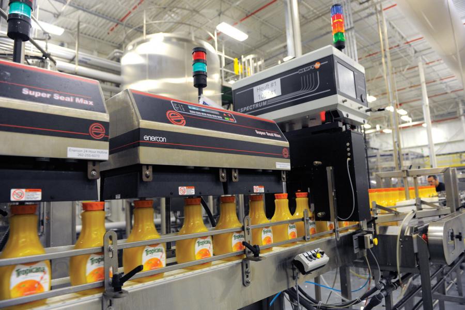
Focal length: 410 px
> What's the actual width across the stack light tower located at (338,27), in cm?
About 6.2 cm across.
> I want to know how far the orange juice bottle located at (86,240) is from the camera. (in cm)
126.1 cm or so.
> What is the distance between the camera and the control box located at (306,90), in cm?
Maybe 198.8 cm.
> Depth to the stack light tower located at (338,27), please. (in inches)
About 80.4 in from the camera.
